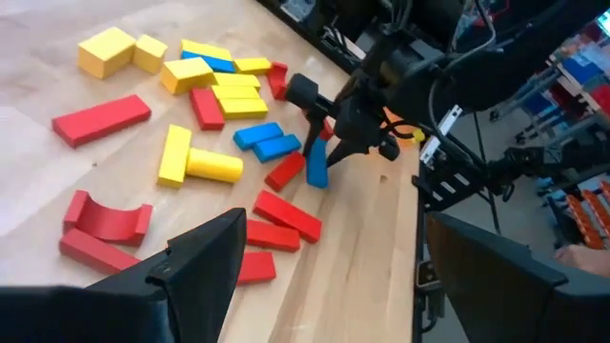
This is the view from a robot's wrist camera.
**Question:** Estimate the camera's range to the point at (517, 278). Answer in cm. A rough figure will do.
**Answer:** 7 centimeters from the camera.

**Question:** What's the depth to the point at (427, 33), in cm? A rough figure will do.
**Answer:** The point at (427, 33) sits about 36 centimeters away.

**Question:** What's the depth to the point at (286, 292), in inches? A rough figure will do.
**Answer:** Somewhere near 13 inches.

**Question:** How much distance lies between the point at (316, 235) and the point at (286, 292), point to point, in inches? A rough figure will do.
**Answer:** About 3 inches, straight-line.

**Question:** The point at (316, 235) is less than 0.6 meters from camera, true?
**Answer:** yes

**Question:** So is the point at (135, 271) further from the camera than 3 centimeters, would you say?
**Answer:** yes

